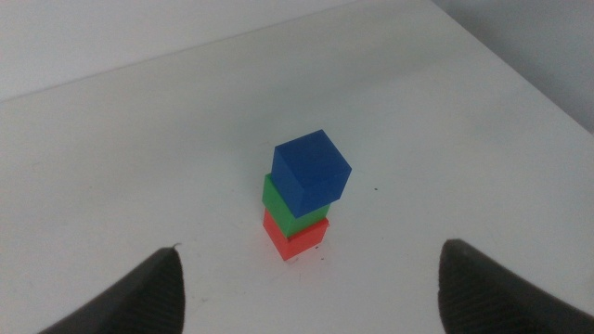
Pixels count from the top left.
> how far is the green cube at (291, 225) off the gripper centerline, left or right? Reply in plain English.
Just about 0.009 m left.
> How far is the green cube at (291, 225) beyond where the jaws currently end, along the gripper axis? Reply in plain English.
Around 0.255 m to go.
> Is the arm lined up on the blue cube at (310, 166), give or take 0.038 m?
No.
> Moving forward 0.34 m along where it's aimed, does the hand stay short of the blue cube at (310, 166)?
No.
